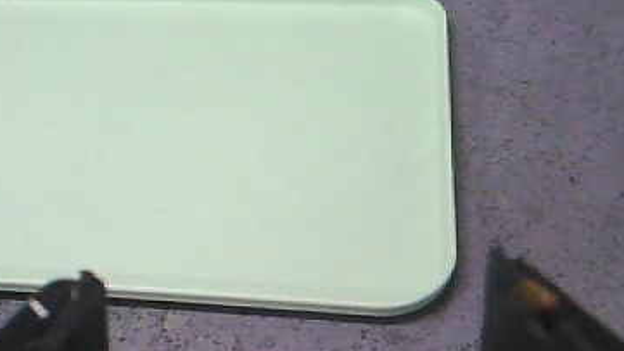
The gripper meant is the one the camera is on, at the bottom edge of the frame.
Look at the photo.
The tray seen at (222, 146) sits 341 mm from the gripper's fingertips.
